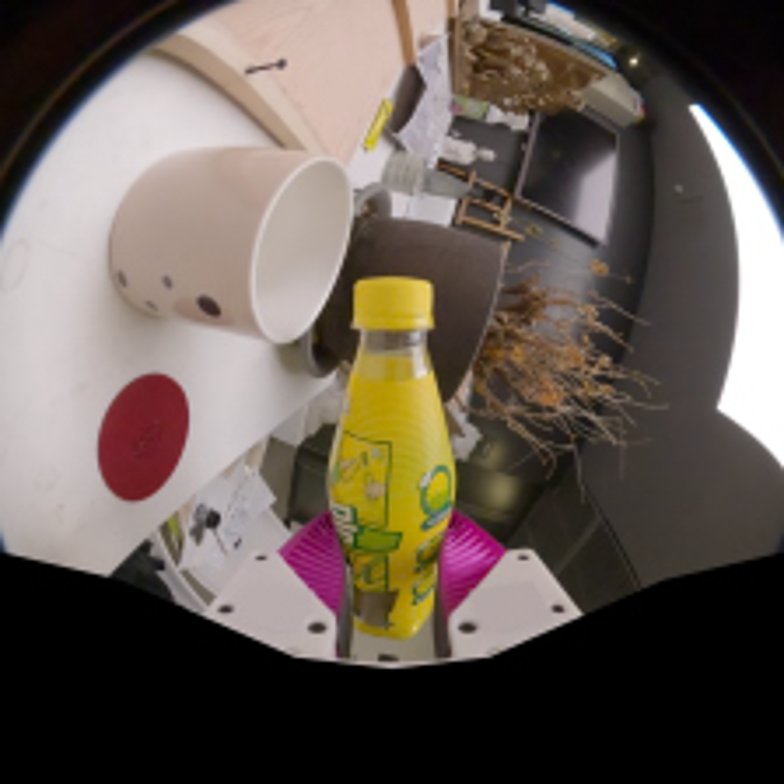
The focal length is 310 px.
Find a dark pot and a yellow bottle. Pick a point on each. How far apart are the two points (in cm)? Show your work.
Dark pot: pixel (463, 271), depth ≈ 28.9 cm
Yellow bottle: pixel (390, 484), depth ≈ 10.1 cm
Gap in the image plane ≈ 17.0 cm
Depth gap = 28.9 - 10.1 = 18.8 cm
Total distance = √(gap in the image plane² + depth gap²) = √(17.0² + 18.8²) = 25.3 cm
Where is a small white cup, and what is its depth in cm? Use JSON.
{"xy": [246, 239], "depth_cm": 7.5}
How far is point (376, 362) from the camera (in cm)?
10.1
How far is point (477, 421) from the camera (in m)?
2.73
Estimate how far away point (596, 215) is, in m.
1.86
